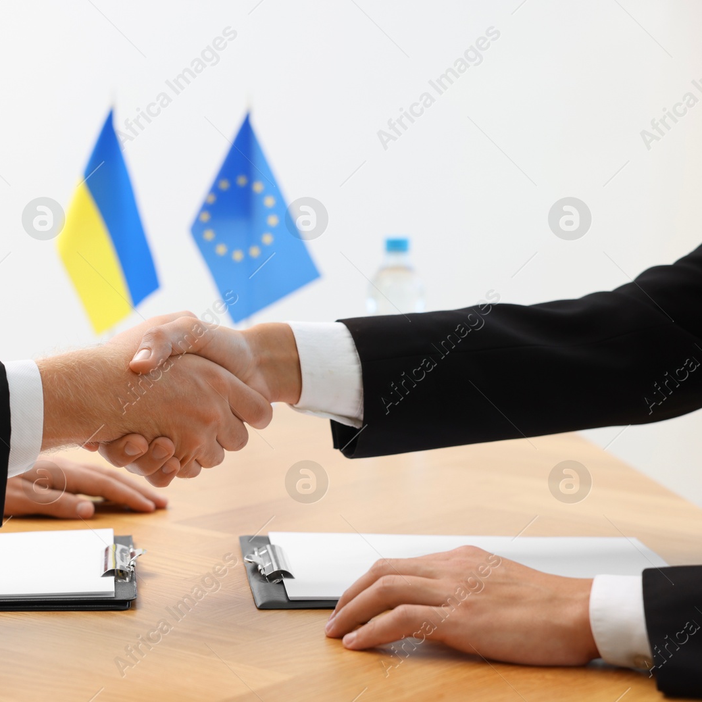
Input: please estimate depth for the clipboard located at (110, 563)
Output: ~33.3 in
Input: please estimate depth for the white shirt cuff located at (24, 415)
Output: ~34.7 in
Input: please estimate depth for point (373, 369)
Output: ~39.4 in
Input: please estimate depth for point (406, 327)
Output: ~40.0 in
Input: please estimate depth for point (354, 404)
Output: ~39.7 in
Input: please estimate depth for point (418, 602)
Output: ~30.1 in
